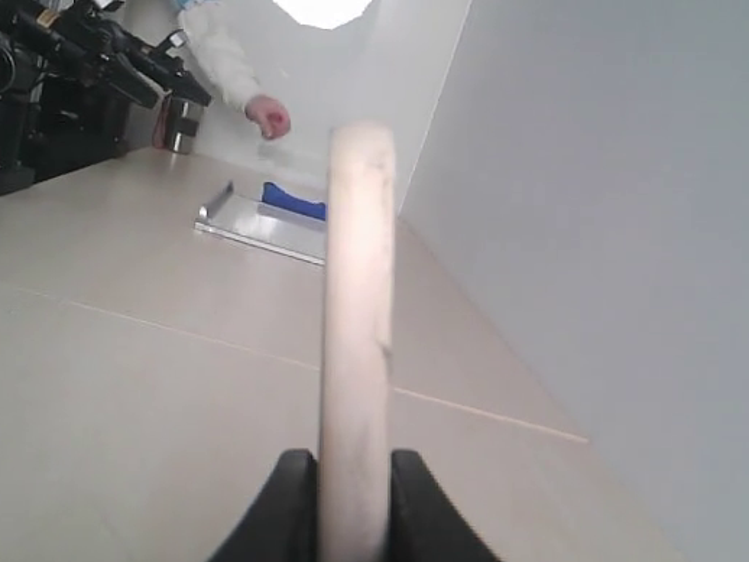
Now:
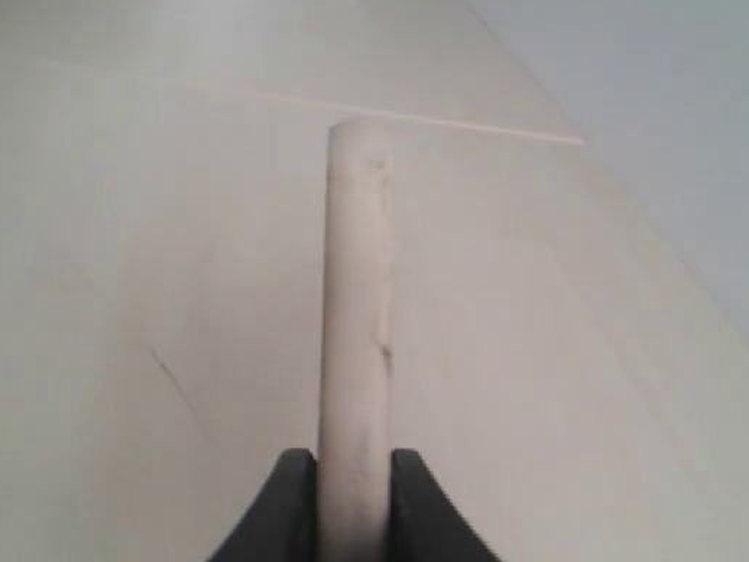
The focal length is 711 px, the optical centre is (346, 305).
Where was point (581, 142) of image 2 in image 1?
[584, 443]
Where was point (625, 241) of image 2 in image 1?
[634, 547]
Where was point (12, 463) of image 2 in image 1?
out of view
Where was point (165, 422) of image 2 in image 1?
out of view
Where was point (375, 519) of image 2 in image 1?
moved
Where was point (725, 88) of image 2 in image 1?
[720, 409]
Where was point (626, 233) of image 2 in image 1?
[634, 538]
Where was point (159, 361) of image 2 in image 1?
out of view
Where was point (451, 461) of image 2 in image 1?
out of view
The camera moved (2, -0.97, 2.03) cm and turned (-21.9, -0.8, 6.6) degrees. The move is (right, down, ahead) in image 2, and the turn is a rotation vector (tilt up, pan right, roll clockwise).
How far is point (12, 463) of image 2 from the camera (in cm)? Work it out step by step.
Match in image 1: out of view, so can't triangulate
Depth by eye: about 27.9 cm
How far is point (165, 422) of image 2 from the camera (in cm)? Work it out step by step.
Match in image 1: out of view, so can't triangulate
Depth by eye: about 31.0 cm
